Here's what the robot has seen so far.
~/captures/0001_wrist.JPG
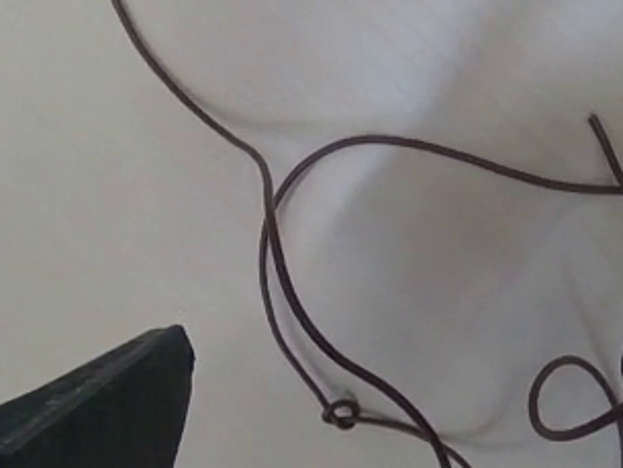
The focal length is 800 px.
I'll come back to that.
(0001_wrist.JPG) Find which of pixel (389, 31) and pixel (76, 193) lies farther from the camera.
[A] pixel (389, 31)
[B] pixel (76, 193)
[B]
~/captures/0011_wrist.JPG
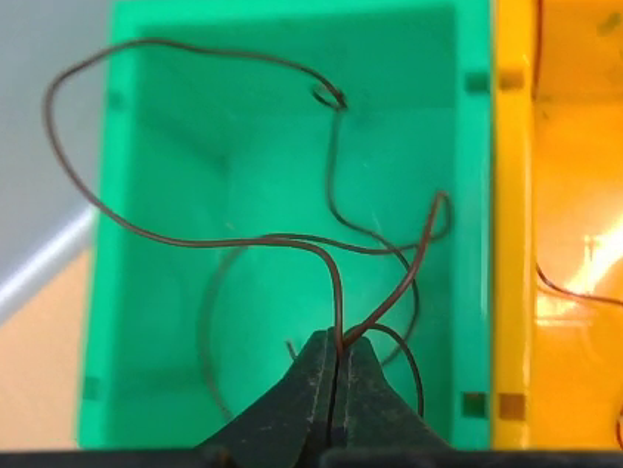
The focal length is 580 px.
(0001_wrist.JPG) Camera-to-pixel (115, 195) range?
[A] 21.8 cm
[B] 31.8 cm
[A]
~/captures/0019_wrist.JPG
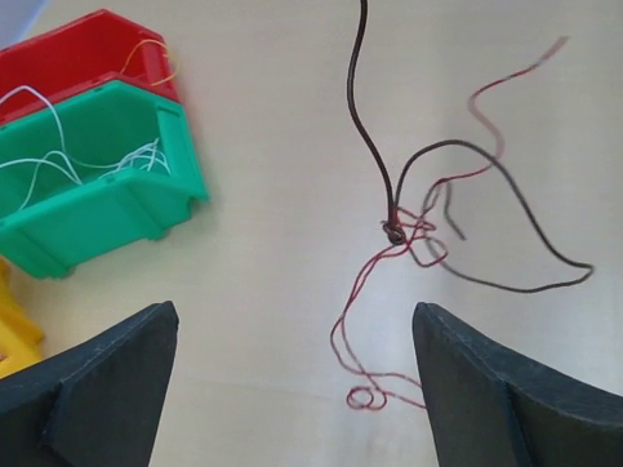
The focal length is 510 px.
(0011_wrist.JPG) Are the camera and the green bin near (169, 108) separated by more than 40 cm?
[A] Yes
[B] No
[B]
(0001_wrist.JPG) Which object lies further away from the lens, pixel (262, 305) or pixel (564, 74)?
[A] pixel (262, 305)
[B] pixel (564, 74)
[A]
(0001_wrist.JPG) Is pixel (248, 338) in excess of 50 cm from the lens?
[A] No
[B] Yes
[A]
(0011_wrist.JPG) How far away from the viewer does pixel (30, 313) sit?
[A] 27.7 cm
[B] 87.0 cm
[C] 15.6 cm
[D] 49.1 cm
[A]
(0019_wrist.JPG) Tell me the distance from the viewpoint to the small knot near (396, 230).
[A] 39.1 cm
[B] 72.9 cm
[A]
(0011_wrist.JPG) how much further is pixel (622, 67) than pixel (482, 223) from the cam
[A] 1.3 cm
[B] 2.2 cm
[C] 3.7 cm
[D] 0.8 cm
[C]
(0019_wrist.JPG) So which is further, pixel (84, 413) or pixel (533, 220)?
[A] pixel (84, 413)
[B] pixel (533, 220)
[B]
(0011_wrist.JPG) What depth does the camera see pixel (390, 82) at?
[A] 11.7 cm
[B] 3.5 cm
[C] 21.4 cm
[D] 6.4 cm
[C]
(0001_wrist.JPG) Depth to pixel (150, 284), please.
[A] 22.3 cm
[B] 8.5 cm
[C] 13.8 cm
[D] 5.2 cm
[A]
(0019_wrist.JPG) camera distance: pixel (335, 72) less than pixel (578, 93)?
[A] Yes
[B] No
[B]
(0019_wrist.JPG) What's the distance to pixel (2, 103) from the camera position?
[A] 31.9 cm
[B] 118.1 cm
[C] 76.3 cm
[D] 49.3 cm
[D]
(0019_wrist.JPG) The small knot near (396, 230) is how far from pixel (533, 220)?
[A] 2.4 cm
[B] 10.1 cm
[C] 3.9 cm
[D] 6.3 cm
[B]
